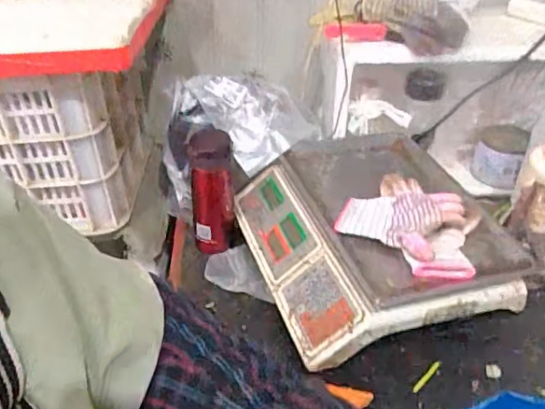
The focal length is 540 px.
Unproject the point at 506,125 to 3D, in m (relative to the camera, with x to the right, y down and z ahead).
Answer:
(0.435, -0.147, 1.032)

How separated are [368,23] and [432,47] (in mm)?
104

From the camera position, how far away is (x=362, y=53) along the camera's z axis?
83.8cm

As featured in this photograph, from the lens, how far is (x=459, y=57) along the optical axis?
33.93 inches

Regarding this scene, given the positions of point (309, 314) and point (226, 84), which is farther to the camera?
point (226, 84)

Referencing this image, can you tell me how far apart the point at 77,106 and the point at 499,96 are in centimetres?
71.7

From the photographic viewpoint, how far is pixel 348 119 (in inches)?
35.81

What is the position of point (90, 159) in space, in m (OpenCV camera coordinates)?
(-0.268, -0.066, 0.779)

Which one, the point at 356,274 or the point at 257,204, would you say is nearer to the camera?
the point at 356,274

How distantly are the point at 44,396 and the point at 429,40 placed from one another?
30.05 inches

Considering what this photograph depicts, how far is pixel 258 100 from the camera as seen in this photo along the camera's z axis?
86.8cm

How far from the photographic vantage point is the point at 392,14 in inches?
33.35

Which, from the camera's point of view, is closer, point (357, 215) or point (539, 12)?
point (357, 215)

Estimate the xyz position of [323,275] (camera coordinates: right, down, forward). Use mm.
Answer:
(67, 93, 717)

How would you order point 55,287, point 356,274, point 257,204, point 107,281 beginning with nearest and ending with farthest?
point 55,287 → point 107,281 → point 356,274 → point 257,204

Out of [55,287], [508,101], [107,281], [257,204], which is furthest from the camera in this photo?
[508,101]

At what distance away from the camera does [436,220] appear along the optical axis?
713 mm

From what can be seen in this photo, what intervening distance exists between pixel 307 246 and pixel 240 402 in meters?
0.46

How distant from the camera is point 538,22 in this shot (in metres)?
0.88

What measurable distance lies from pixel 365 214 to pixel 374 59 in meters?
0.26

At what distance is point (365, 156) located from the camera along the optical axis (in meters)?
0.92

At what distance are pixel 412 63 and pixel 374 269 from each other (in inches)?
14.30

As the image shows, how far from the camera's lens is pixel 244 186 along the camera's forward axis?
881mm
